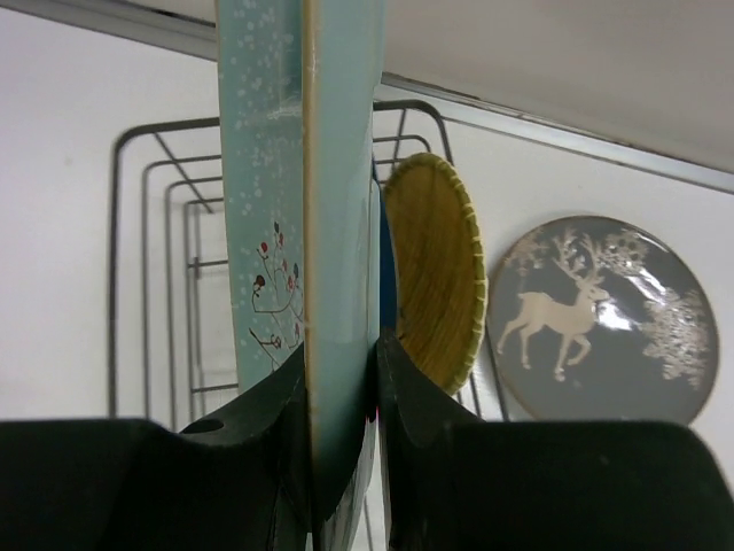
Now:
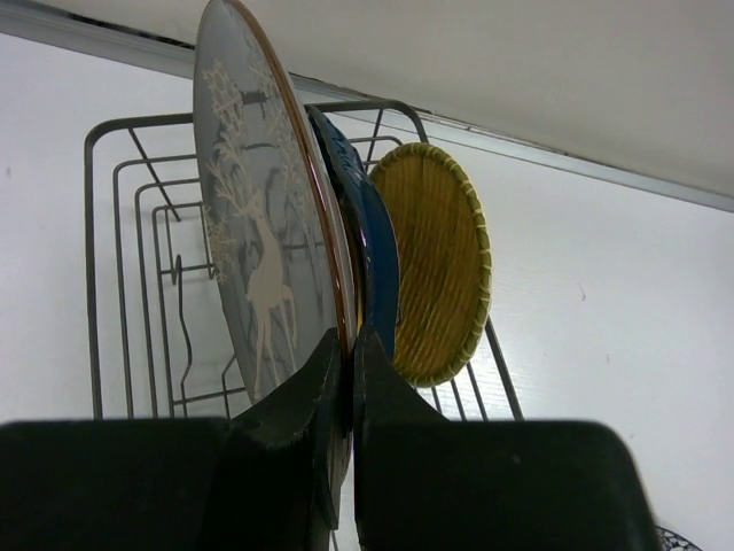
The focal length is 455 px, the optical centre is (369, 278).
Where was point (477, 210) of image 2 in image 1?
[475, 238]
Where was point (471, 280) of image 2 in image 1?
[470, 306]
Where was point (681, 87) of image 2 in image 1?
out of view
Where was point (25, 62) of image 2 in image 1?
[80, 54]
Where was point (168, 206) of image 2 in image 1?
[199, 200]
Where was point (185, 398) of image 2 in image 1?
[202, 387]
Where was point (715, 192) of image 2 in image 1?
out of view
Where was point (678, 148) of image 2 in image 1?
out of view
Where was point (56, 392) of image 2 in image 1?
[92, 371]
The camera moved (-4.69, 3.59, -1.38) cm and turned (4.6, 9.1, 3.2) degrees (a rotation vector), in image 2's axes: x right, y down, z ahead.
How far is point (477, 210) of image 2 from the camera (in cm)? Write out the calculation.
Same point in image 1: (475, 238)
Lens distortion: small
With the camera's turn undone = (475, 238) rotated by (-4.6, -9.1, -3.2) degrees = (399, 271)
Shift in x = 399 − 477 = -78 px
Pixels from centre = 399 − 369 = 30 px
Depth = (focal length × move right − pixels from centre × move ahead) / shift = (455 × (-4.69) − 30 × (-1.38)) / (-78) = (-2133.95 − (-41.4)) / (-78) = -2092.55 / (-78) = 26.8 cm
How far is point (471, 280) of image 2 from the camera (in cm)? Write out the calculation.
Same point in image 1: (470, 306)
Lens distortion: small
With the camera's turn undone = (470, 306) rotated by (-4.6, -9.1, -3.2) degrees = (399, 338)
Shift in x = 399 − 471 = -72 px
Pixels from centre = 399 − 369 = 30 px
Depth = (focal length × move right − pixels from centre × move ahead) / shift = (455 × (-4.69) − 30 × (-1.38)) / (-72) = (-2133.95 − (-41.4)) / (-72) = -2092.55 / (-72) = 29.1 cm
